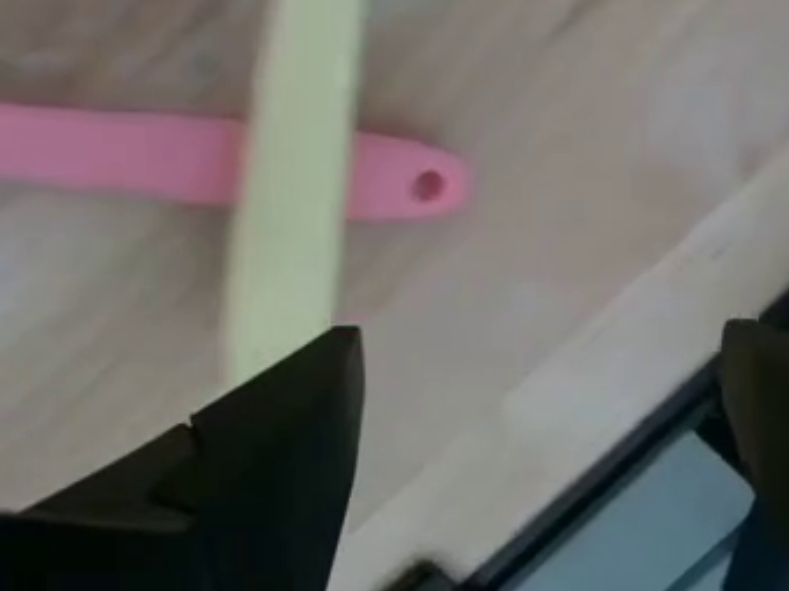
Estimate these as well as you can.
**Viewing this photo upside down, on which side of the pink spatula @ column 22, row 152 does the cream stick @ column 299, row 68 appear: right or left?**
left

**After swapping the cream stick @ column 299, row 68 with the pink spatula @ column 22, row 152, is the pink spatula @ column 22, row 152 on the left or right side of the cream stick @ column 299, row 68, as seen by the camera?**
right

